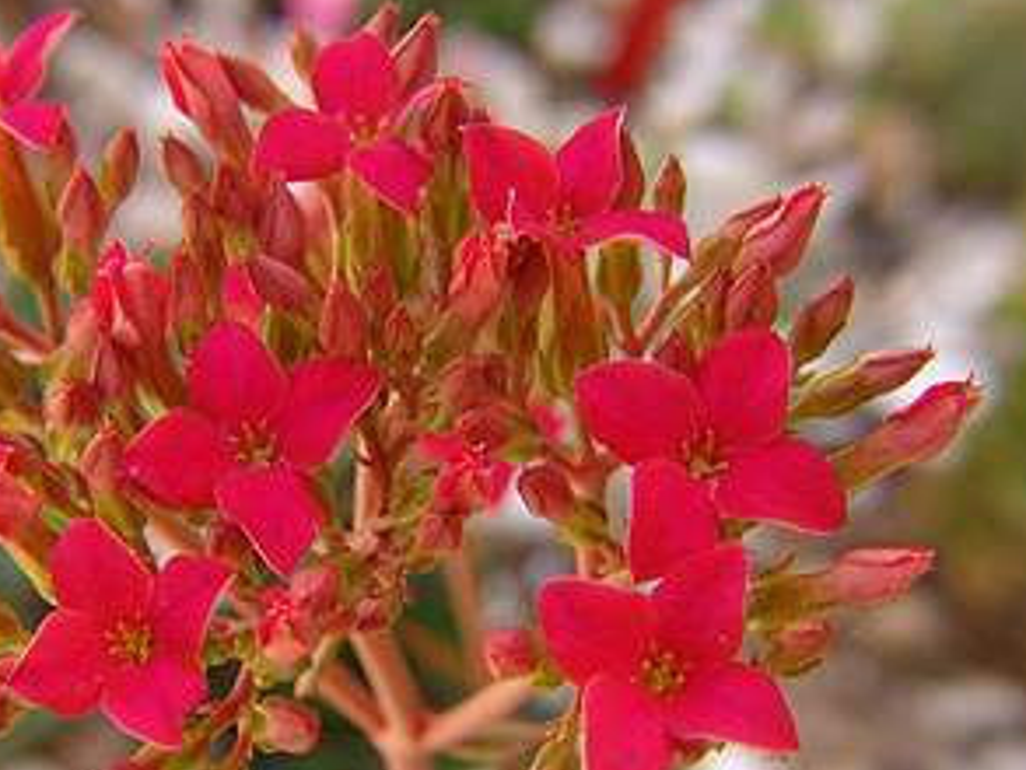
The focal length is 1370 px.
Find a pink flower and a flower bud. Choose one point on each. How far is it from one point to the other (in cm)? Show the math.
Pink flower: pixel (663, 670), depth ≈ 6.5 cm
Flower bud: pixel (835, 586), depth ≈ 7.1 cm
Offset across the image ≈ 1.1 cm
Depth offset = 7.1 - 6.5 = 0.6 cm
Straight-line distance = √(offset across the image² + depth offset²) = √(1.1² + 0.6²) = 1.3 cm
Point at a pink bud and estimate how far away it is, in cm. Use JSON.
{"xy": [908, 435], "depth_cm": 7.2}
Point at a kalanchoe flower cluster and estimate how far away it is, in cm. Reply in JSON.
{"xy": [337, 407], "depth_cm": 6.7}
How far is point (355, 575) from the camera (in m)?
0.072
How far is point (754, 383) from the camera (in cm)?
6.7
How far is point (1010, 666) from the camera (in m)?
0.250
